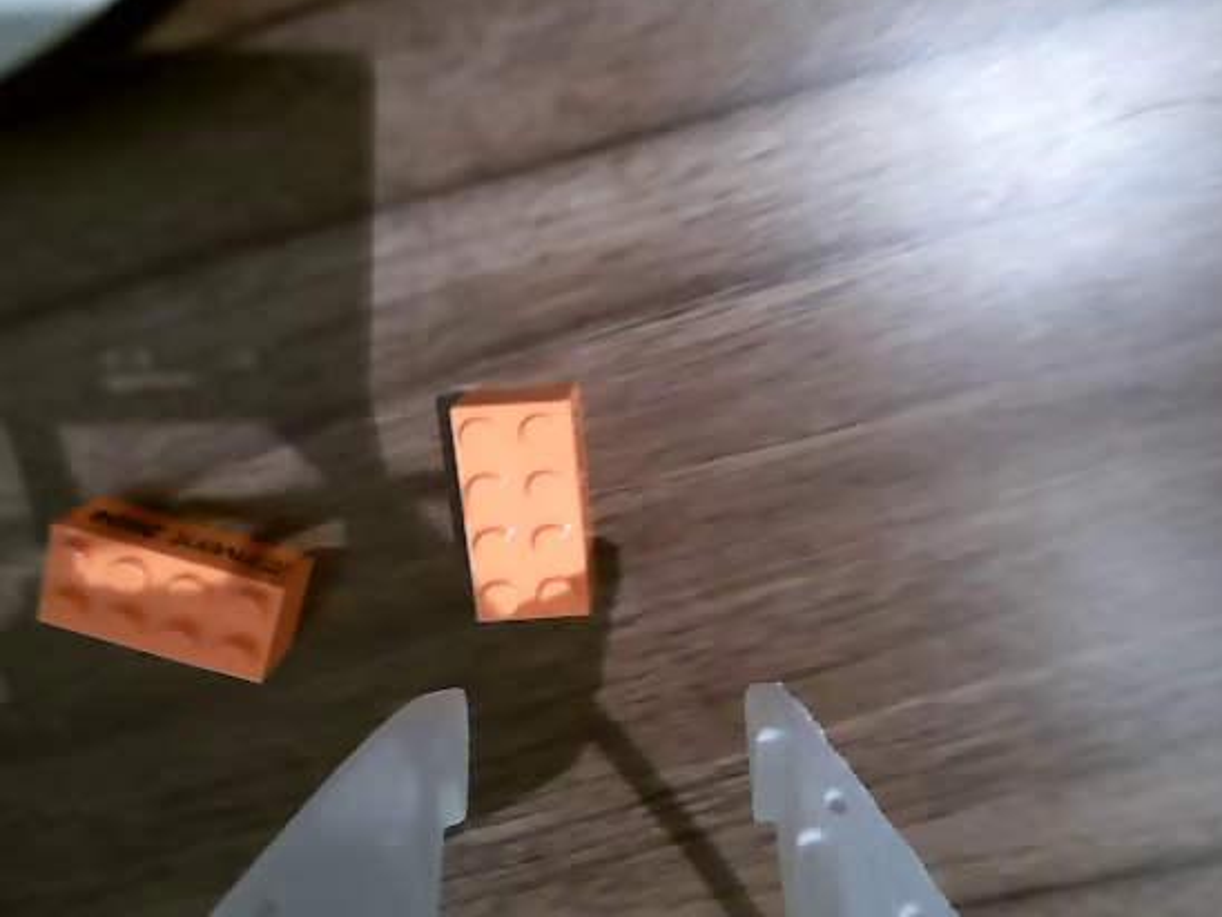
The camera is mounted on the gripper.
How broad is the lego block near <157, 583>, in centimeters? approximately 2.1 centimeters
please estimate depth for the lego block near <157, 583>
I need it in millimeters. approximately 123 millimeters
